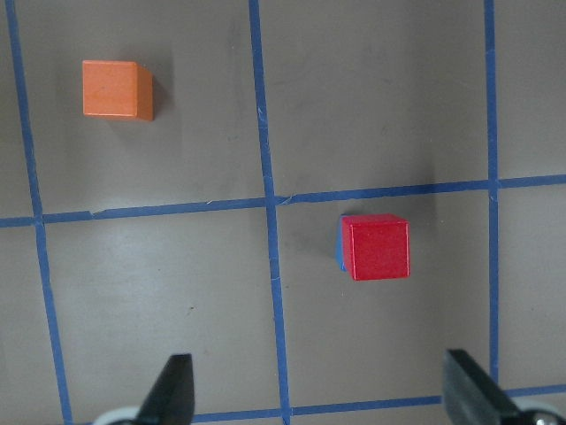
- To put a marker next to the red block at pixel (374, 239) on the side farthest from the orange block at pixel (117, 86), should it go on the right or left of the red block at pixel (374, 239) in the photo?
A) left
B) right
- B)
- For a vector drawn from the orange block at pixel (117, 86) to the red block at pixel (374, 239) in image coordinates, does its horizontal component point right or left?
A) right
B) left
- A)
- If the items were numbered upward starting from the bottom of the picture, which of the red block at pixel (374, 239) or the orange block at pixel (117, 86) gets the smaller number?
A) the red block
B) the orange block
- A)
